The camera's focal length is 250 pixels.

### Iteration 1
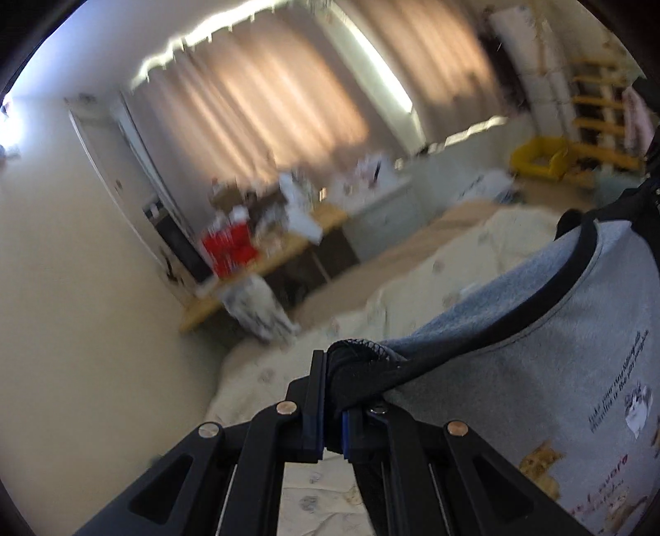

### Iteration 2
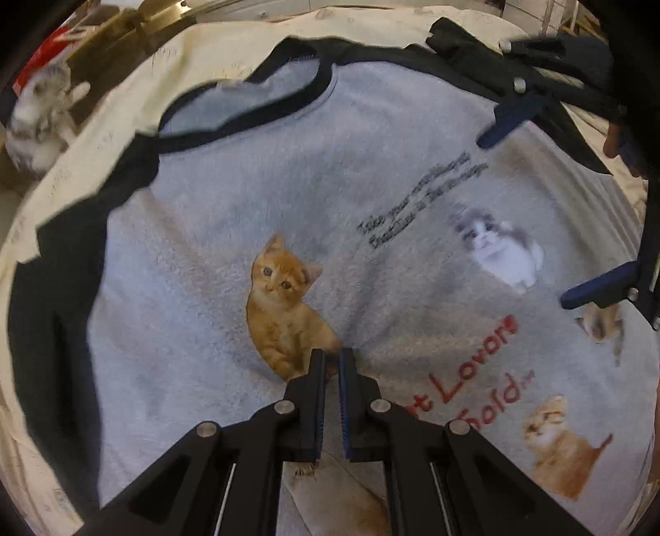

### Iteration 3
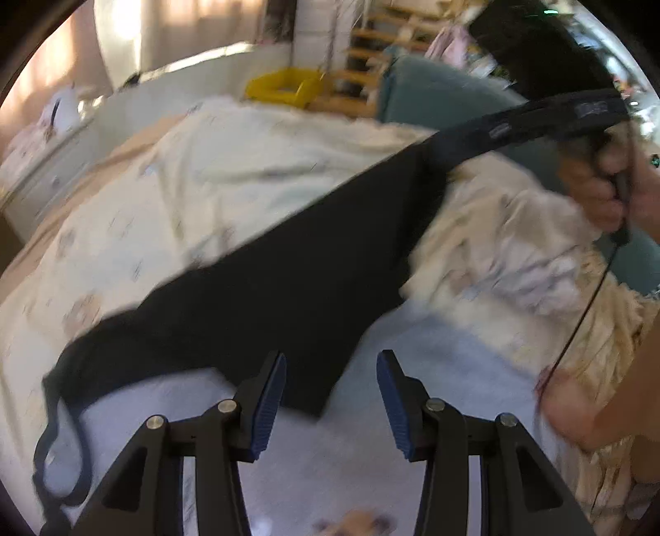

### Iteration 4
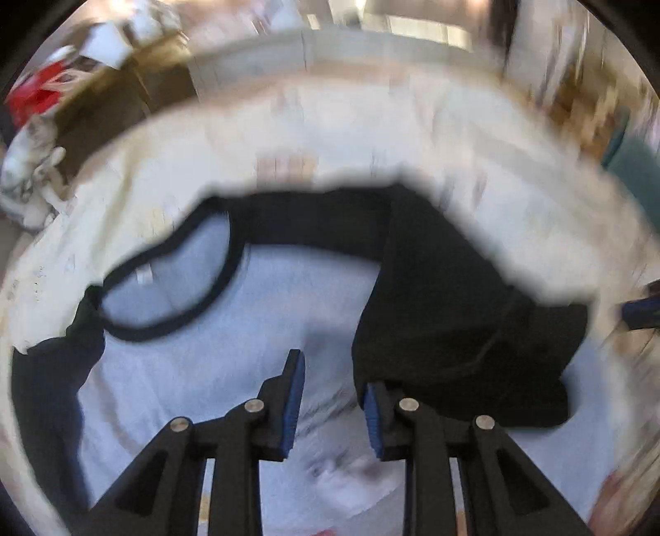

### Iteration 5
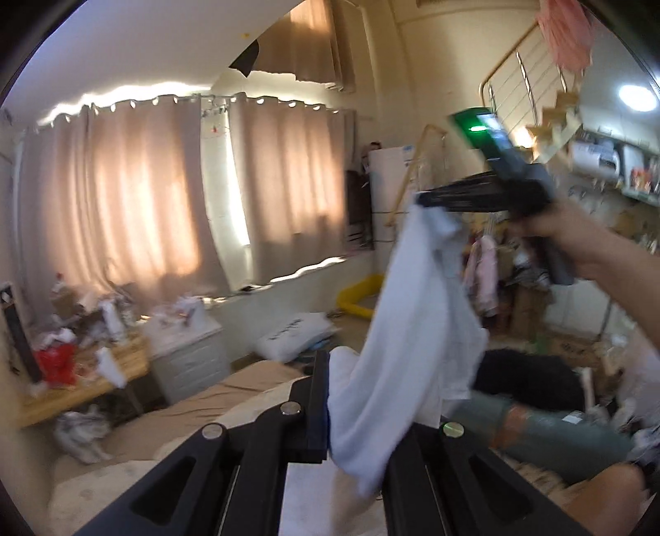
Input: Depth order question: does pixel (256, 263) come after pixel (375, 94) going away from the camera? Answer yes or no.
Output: no
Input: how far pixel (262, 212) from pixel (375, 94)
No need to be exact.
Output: About 90 inches.
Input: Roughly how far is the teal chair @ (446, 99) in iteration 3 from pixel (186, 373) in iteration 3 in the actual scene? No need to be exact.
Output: Close to 21 inches.
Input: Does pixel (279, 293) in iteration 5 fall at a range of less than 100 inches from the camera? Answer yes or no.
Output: yes
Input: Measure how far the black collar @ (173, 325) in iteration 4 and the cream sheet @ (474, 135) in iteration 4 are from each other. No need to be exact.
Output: Close to 16 inches.
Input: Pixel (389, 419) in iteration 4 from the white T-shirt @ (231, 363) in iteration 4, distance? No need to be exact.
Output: I'd say 5 inches.
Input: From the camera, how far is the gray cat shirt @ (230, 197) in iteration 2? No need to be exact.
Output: Close to 5 inches.
